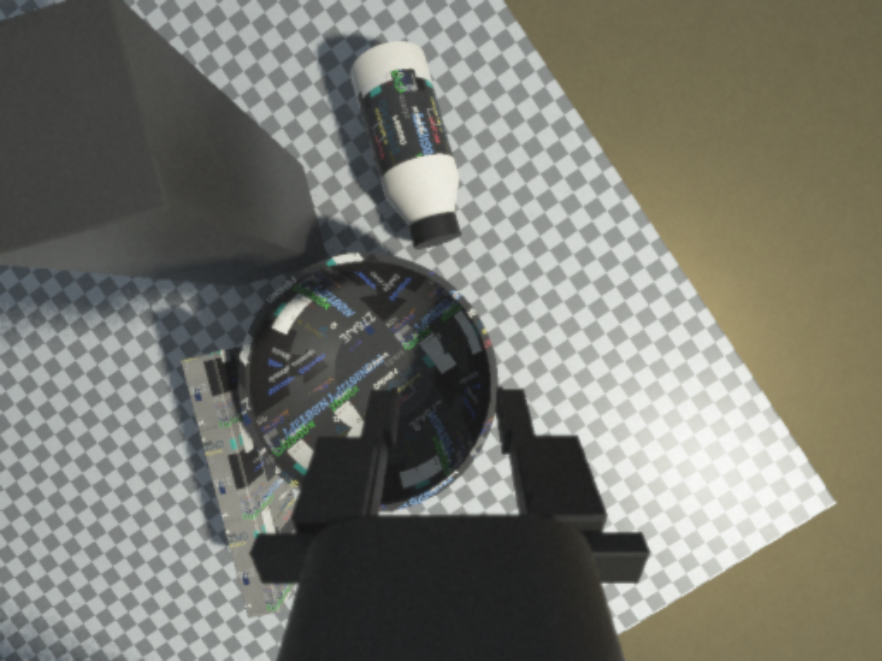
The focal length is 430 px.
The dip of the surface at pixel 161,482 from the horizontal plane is 0°.
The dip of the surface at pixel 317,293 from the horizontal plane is 63°.
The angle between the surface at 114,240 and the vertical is 0°.
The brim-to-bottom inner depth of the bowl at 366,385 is 2.2 inches.
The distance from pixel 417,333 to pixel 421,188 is 3.6 inches.
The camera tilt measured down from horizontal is 86°.
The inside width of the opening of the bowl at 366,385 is 5.2 inches.
